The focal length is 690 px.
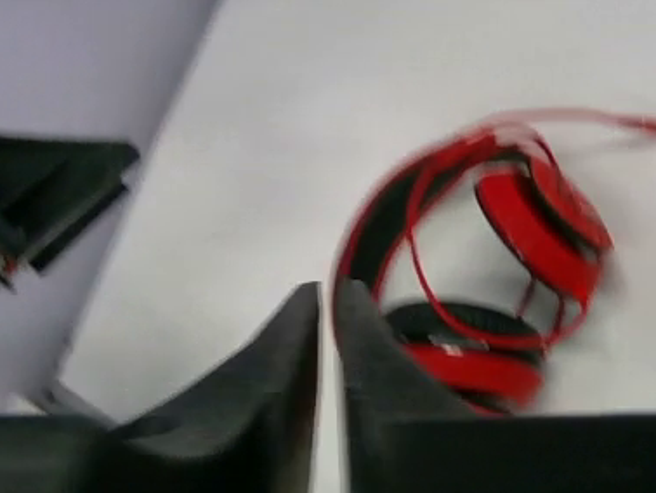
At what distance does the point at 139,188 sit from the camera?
31.19 inches

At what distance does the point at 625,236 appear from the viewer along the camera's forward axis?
375 millimetres

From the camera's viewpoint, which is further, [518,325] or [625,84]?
[625,84]

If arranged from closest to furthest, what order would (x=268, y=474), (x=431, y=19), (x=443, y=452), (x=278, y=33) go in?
(x=443, y=452), (x=268, y=474), (x=431, y=19), (x=278, y=33)

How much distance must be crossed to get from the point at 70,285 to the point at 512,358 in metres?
0.619

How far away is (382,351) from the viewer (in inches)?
4.03

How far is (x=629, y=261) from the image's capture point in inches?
14.56

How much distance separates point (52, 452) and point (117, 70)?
853mm

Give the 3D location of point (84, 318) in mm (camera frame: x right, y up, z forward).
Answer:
(-267, -78, 767)

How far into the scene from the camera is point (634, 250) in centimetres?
37.0

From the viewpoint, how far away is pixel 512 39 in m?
0.484

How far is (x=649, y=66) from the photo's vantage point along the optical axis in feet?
1.316

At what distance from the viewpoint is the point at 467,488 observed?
0.032 meters

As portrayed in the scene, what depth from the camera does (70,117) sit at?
79.2 centimetres

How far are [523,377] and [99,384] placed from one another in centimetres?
48.7

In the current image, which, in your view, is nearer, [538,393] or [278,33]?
[538,393]

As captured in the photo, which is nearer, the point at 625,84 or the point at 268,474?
the point at 268,474

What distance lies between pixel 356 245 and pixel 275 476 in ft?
1.329

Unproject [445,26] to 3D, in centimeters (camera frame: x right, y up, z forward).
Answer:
(9.4, 17.5, 53.6)

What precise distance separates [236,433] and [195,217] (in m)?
0.628

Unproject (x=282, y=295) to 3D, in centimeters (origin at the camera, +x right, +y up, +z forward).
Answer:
(-3.6, -3.9, 55.5)

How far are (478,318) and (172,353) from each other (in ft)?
1.205

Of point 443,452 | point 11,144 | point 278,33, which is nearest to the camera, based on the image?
point 443,452
